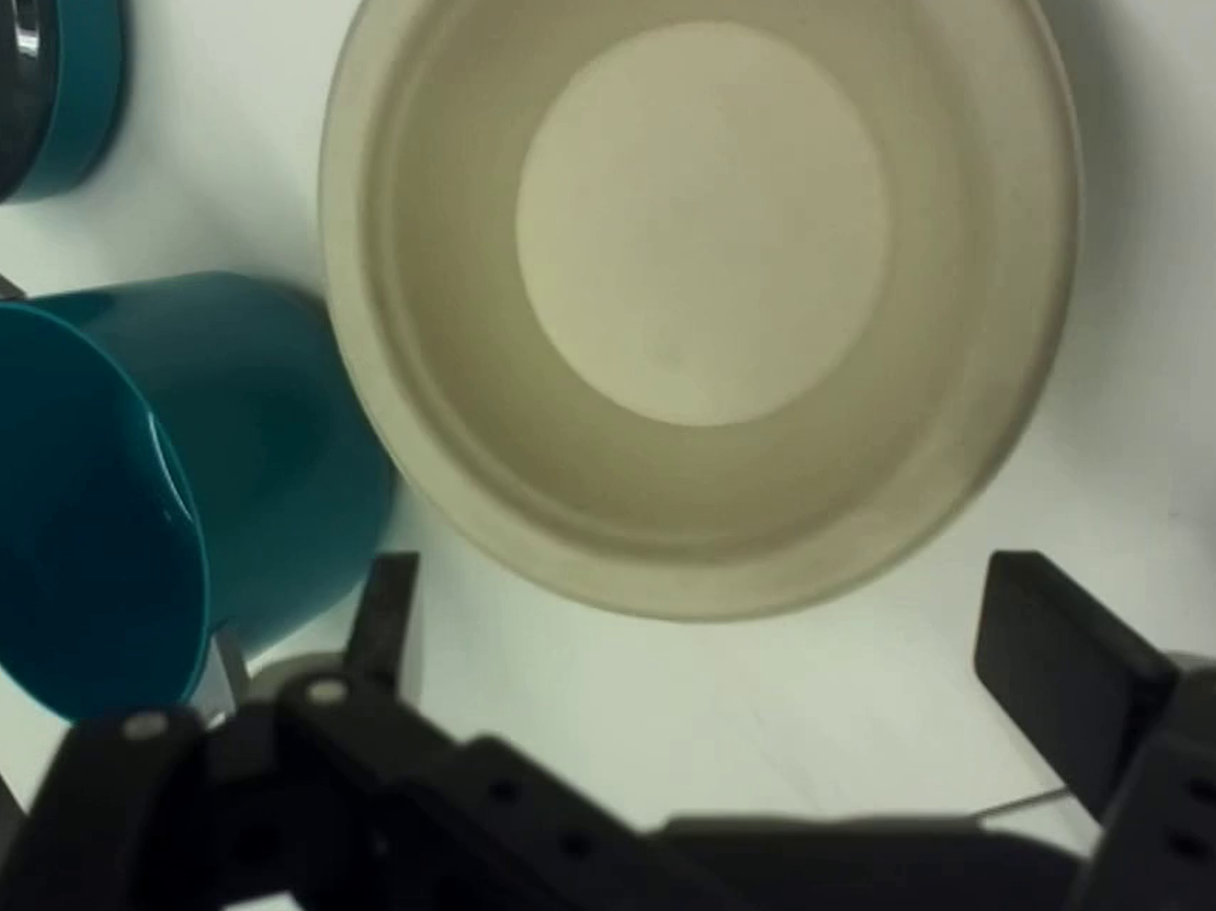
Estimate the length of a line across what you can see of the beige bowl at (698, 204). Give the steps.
True size ≈ 15.3 cm
Edge pixels: (331, 283), (1069, 283)
Apparent size = 1069 − 331 = 738 px
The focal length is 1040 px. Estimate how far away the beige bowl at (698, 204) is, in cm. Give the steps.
Depth = focal length × true size / apparent size = 1040 × 15.3 / 738 = 21.6 cm
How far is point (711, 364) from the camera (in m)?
0.24
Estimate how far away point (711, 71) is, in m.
0.22
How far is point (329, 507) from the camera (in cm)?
27.1
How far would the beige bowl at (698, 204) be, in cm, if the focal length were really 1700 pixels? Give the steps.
Depth = focal length × true size / apparent size = 1700 × 15.3 / 738 = 35.2 cm
